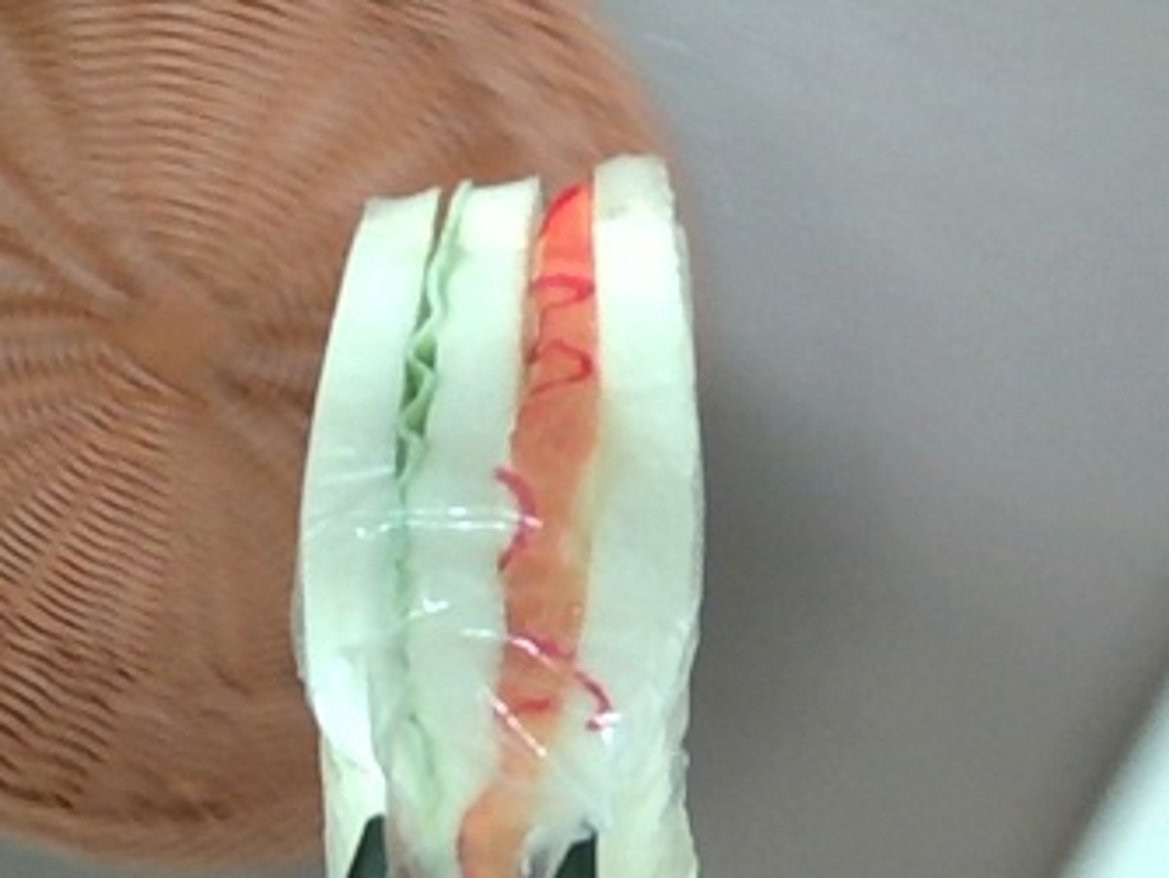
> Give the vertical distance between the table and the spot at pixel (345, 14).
0.015 m
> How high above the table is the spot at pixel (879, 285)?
0.000 m
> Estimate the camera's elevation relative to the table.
0.399 m
